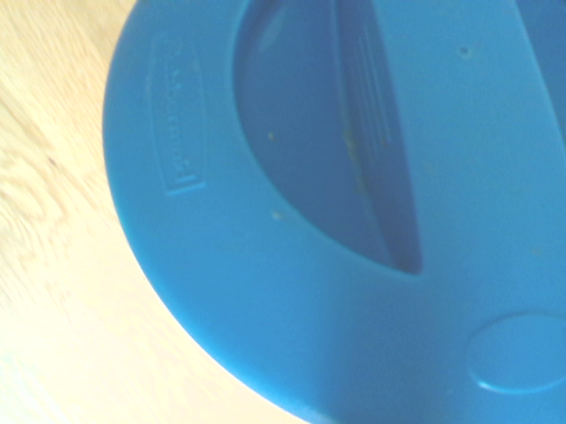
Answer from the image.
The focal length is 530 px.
depth of pixel (12, 236)
[inches] Digits only.

13.4

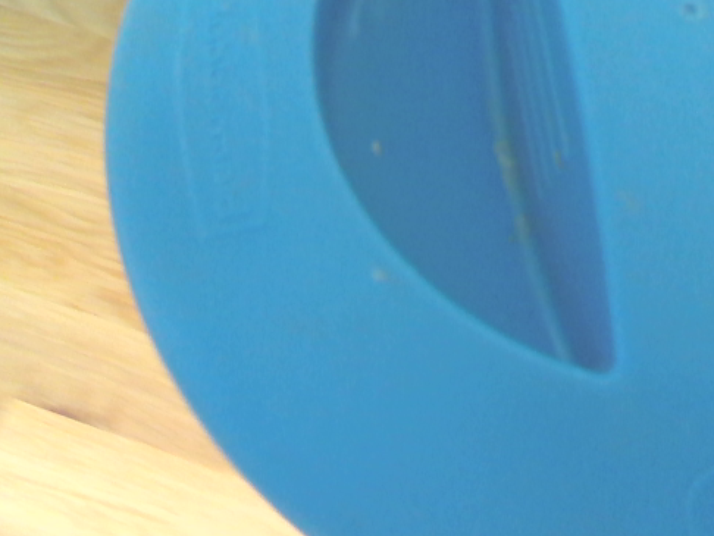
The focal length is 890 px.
depth of pixel (53, 269)
[inches] Digits only.

18.1

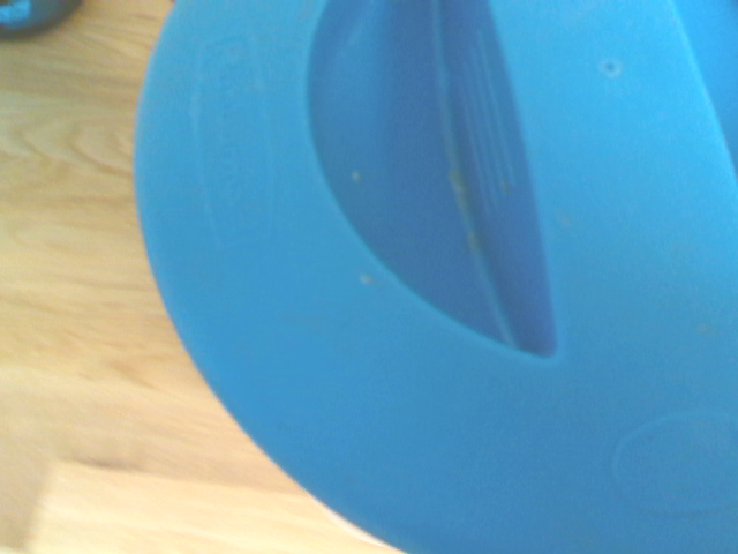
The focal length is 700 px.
depth of pixel (43, 188)
[inches] Digits only.

19.5

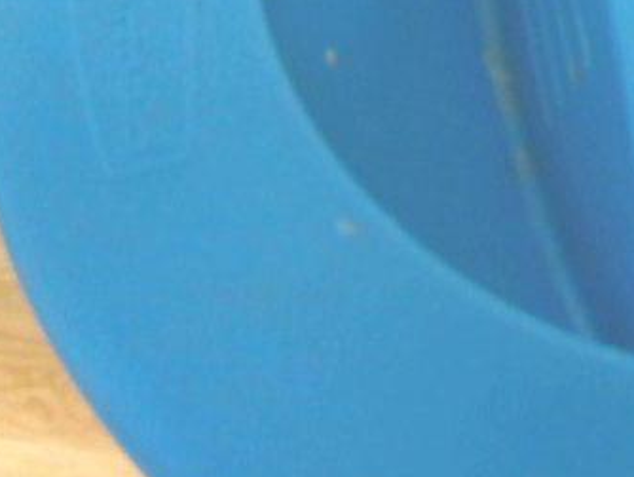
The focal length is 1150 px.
depth of pixel (107, 457)
[inches] Digits only.

14.5

